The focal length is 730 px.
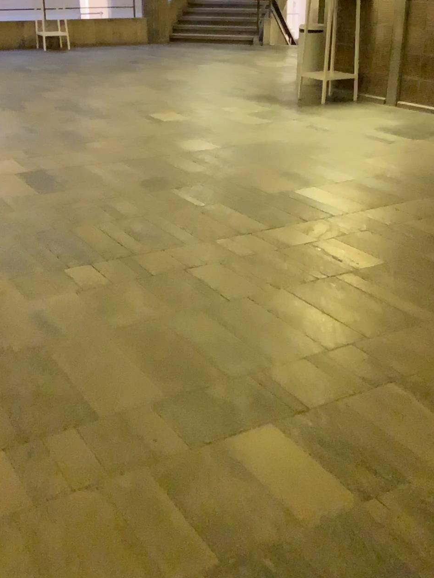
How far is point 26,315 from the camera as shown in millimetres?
3135

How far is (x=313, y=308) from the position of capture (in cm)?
321

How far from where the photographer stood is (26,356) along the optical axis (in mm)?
2800

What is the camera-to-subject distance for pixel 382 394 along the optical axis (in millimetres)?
2563

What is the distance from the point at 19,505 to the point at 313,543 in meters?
0.81

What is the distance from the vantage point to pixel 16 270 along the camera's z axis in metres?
3.61

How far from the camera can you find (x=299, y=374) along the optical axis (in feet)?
8.83

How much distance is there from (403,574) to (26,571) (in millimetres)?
924

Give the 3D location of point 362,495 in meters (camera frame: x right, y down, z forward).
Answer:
(0.41, 0.58, 2.07)

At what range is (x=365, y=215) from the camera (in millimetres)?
4465

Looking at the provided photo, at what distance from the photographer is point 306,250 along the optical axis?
390 cm

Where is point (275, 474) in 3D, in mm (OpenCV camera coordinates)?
(172, 545, 2153)

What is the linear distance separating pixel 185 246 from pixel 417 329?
1405mm

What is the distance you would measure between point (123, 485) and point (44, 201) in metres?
2.93

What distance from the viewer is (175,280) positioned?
3489mm

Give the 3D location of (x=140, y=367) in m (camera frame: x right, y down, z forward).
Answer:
(-0.28, 0.29, 2.74)
